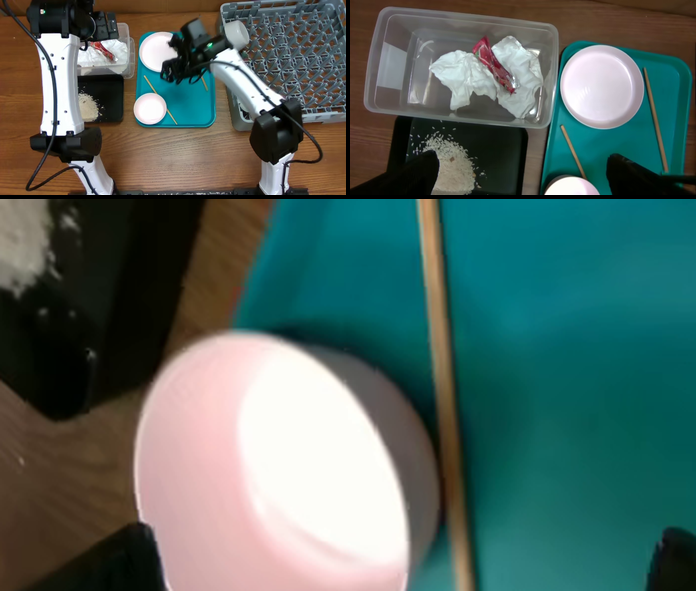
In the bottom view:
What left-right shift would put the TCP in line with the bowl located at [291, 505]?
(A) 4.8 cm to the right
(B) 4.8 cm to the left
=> B
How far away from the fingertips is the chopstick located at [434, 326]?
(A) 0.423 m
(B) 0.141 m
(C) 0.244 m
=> B
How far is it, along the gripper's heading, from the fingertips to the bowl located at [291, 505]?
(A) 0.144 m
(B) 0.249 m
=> A
